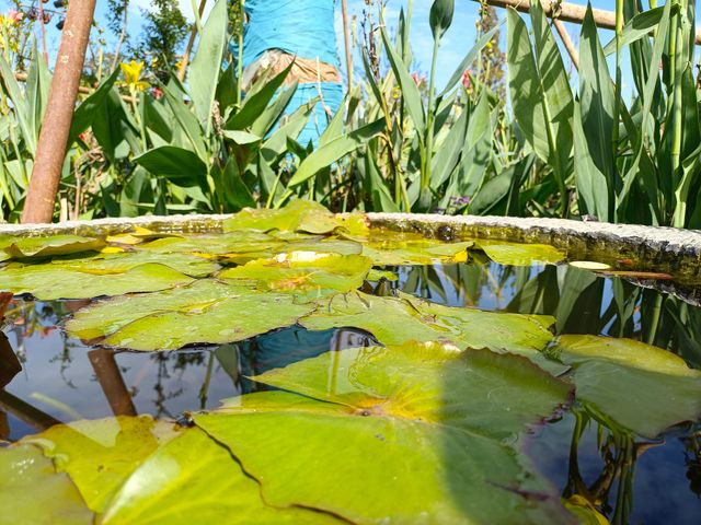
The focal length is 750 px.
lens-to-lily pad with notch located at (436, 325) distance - 66.1 cm
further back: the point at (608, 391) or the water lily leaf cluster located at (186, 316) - The water lily leaf cluster located at (186, 316)
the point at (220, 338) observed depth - 62.0 cm
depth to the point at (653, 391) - 54.9 cm
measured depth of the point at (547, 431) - 51.5 cm
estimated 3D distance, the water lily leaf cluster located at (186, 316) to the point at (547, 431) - 32.6 cm
